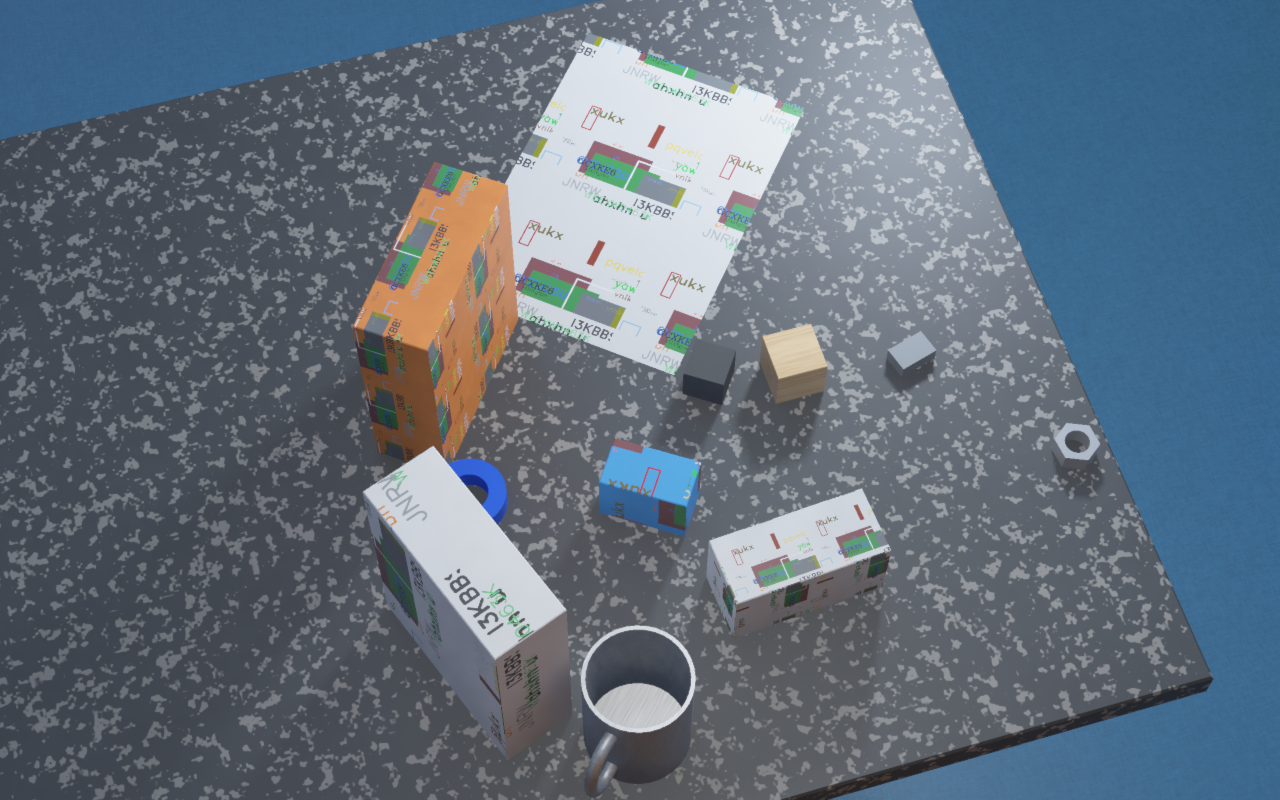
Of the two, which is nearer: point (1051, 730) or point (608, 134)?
point (1051, 730)

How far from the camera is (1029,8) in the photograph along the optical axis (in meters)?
3.27

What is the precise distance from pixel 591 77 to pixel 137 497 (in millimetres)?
555

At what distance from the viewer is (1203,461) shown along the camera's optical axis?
2928 millimetres

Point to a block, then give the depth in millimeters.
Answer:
[911, 354], 1936 millimeters

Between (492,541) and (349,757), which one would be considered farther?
(349,757)

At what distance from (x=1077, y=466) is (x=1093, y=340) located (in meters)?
1.15

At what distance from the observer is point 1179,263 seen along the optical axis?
3070 millimetres

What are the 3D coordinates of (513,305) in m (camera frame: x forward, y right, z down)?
(1.932, -0.105, -0.078)

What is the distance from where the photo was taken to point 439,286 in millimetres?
1743

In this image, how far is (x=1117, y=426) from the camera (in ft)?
9.68

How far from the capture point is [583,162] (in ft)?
6.70

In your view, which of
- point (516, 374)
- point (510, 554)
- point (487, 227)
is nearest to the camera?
point (510, 554)

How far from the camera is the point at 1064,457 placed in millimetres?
1887

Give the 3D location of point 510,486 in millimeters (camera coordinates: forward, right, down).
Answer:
(1889, -105, 70)

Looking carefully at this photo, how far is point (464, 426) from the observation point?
6.233 feet

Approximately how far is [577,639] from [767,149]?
1.618ft

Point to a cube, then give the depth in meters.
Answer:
(793, 363), 1.898 meters

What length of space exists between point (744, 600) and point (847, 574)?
8.8cm
